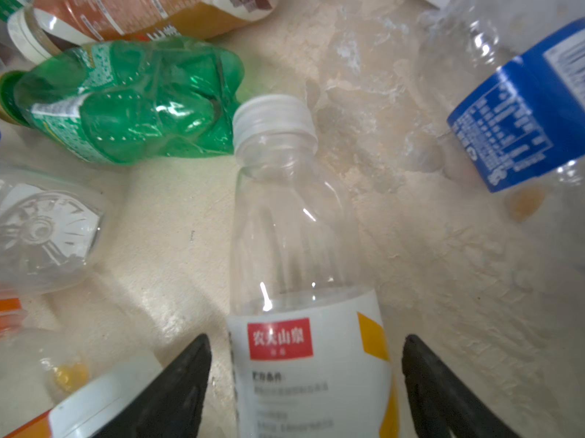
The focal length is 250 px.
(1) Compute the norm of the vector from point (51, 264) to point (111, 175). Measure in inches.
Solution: 2.4
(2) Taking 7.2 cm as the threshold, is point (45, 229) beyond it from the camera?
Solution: yes
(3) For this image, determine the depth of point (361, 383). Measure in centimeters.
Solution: 8.2
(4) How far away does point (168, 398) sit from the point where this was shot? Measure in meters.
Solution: 0.073
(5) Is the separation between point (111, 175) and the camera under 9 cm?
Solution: no
